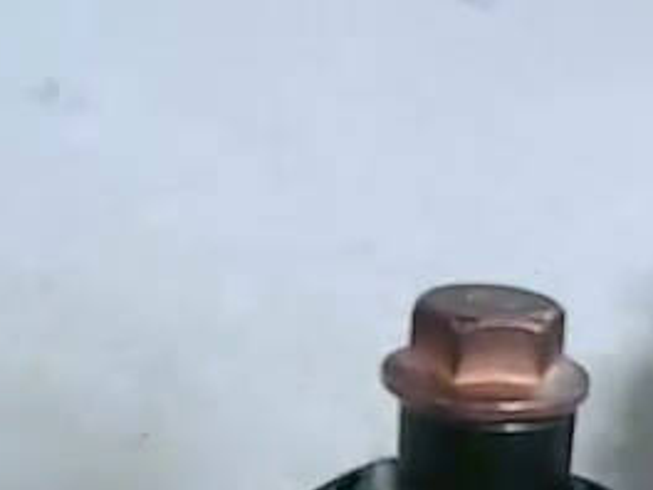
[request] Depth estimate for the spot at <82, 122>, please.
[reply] ~349 millimeters
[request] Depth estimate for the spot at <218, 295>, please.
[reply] ~309 millimeters
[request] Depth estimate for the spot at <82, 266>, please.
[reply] ~313 millimeters
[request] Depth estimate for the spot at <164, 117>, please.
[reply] ~352 millimeters
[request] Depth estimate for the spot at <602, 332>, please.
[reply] ~306 millimeters
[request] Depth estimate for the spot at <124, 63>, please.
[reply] ~367 millimeters
